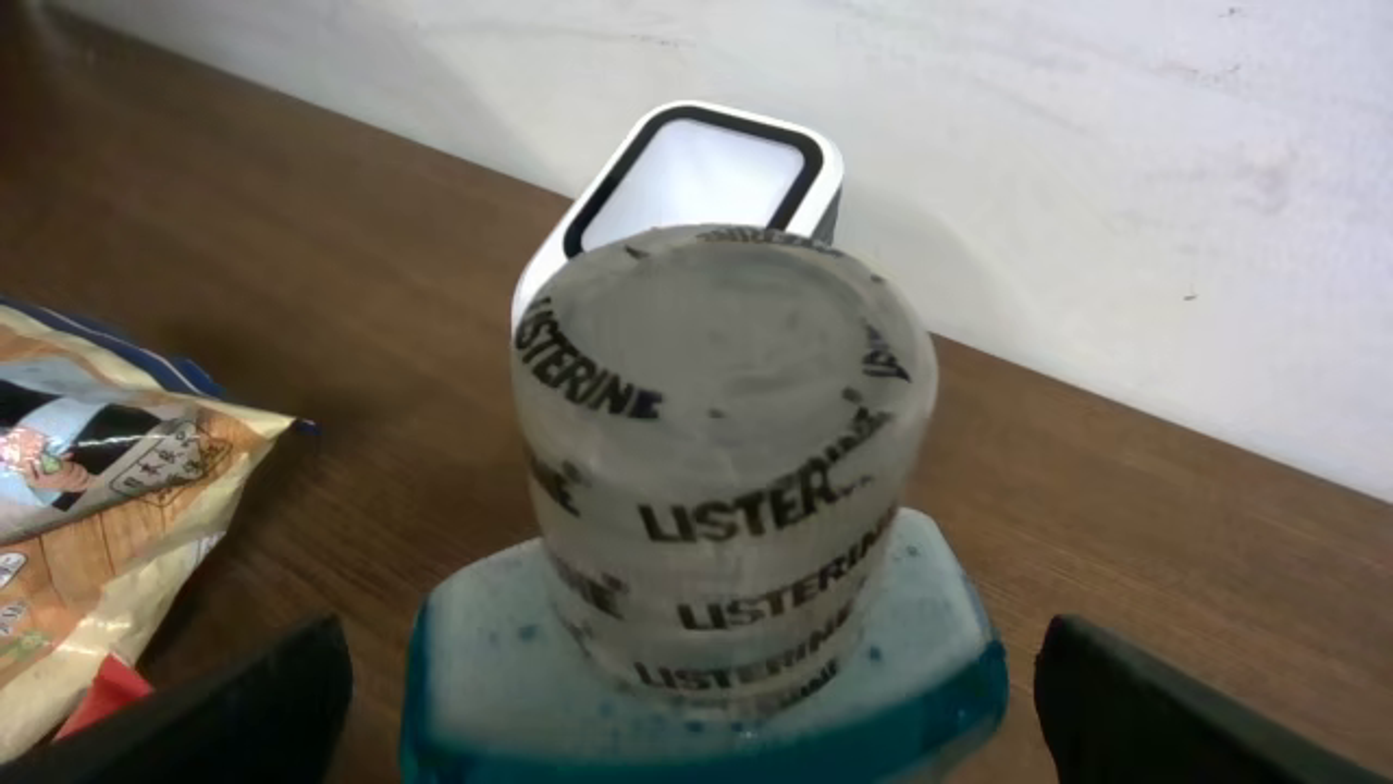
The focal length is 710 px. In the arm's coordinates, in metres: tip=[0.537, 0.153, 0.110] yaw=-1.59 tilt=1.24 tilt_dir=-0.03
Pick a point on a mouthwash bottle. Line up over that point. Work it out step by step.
Mouthwash bottle: pixel (719, 438)
Where the gripper would land: (688, 649)
Gap right in the image ~ 0.001 m
Gap up in the image ~ -0.014 m (measured parallel to the ground, though from here the point appears above the landing spot)
Image right, in the arm's axes = (cos(yaw), sin(yaw)) = (cos(-1.59), sin(-1.59)) = (-0.019, -1.000)
Image up, in the arm's axes = (-sin(yaw), cos(yaw)) = (1.000, -0.019)
Move = gap right * image right + gap up * image up = 0.001 * (-0.019, -1.000) + (-0.014) * (1.000, -0.019) = (-0.014, -0.001) m
Goal = tip + move = (0.537, 0.153) + (-0.014, -0.001) = (0.523, 0.152) m
Length of the move = sqrt((-0.014)**2 + (-0.001)**2) = 0.014 m
Lined up before moving (within 0.02 m)? 0.014 < 0.02, so yes
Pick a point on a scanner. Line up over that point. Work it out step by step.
Scanner: pixel (701, 184)
Where the gripper would land: (688, 649)
Gap right in the image ~ 0.005 m
Gap up in the image ~ 0.200 m
Image right, in the arm's axes = (cos(yaw), sin(yaw)) = (cos(-1.59), sin(-1.59)) = (-0.019, -1.000)
Image up, in the arm's axes = (-sin(yaw), cos(yaw)) = (1.000, -0.019)
Move = gap right * image right + gap up * image up = 0.005 * (-0.019, -1.000) + 0.200 * (1.000, -0.019) = (0.200, -0.009) m
Goal = tip + move = (0.537, 0.153) + (0.200, -0.009) = (0.737, 0.144) m
Length of the move = sqrt(0.200**2 + (-0.009)**2) = 0.200 m
Lined up before moving (within 0.02 m)? 0.200 >= 0.02, so no
